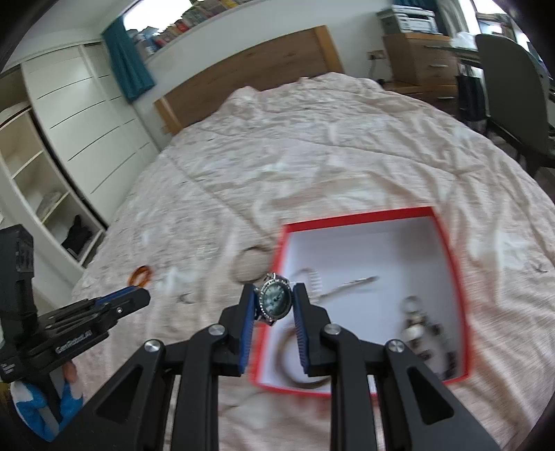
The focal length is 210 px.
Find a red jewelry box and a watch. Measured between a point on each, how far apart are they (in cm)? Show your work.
Red jewelry box: pixel (401, 246), depth ≈ 23.9 cm
Watch: pixel (274, 304), depth ≈ 11.1 cm
Gap in the image plane ≈ 16.5 cm
Depth gap = 23.9 - 11.1 = 12.8 cm
Distance = √(gap in the image plane² + depth gap²) = √(16.5² + 12.8²) = 20.9 cm
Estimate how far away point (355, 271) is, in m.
0.245
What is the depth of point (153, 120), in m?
1.570
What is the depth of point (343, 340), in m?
0.071
